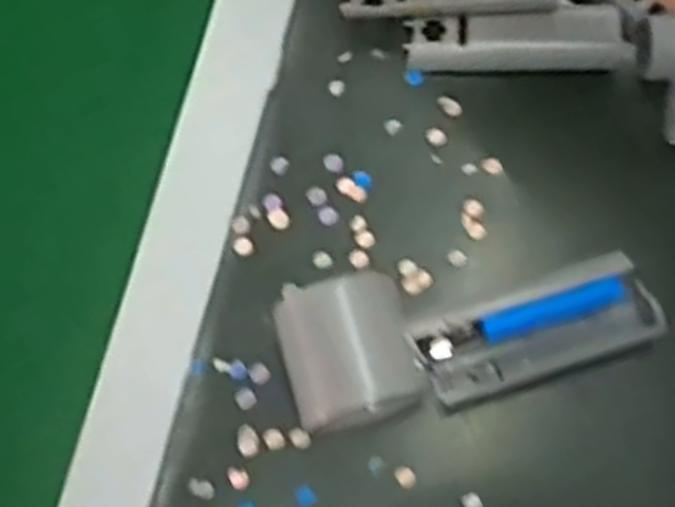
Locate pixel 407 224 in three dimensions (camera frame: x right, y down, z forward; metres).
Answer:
(0.034, -0.014, 0.440)

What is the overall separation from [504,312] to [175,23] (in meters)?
0.28

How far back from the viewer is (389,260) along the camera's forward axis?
43.7cm

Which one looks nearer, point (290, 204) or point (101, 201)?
point (290, 204)

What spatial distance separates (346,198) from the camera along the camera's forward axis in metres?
0.45

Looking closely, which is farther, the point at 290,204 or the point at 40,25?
the point at 40,25

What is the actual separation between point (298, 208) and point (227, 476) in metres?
0.13

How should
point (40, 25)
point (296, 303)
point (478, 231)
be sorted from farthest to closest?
point (40, 25)
point (478, 231)
point (296, 303)

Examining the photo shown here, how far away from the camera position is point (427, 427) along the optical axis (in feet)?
1.38

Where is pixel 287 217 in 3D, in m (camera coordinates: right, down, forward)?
(-0.024, -0.017, 0.446)

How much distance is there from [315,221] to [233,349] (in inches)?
2.86

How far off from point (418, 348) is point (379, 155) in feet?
0.36

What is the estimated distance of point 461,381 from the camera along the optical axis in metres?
0.39

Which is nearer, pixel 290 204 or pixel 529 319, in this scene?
pixel 529 319

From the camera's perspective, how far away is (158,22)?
1.803 feet

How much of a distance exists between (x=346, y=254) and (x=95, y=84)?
0.665ft

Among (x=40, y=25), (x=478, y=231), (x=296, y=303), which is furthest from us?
(x=40, y=25)

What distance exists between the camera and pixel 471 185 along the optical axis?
443mm

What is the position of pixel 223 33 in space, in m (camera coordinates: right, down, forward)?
(-0.057, -0.111, 0.476)

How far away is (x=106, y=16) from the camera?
543 millimetres

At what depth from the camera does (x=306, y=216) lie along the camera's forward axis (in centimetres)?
44.6

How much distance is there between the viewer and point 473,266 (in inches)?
17.10

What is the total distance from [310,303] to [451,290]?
7.9 centimetres
